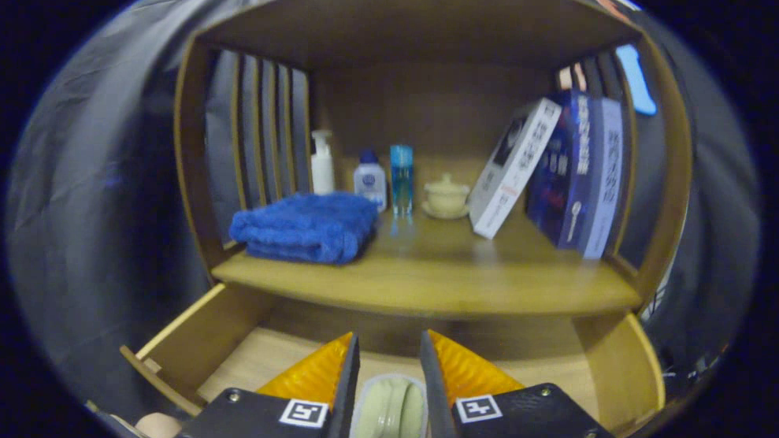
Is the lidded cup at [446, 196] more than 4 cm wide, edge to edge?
Yes
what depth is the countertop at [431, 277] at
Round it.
Depth: 27 cm.
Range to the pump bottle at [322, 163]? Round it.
About 46 cm.
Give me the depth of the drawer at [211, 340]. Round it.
25 cm or so.
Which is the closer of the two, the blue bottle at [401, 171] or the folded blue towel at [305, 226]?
The folded blue towel is nearer the lens.
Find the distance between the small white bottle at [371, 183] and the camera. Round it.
I'd estimate 46 cm.
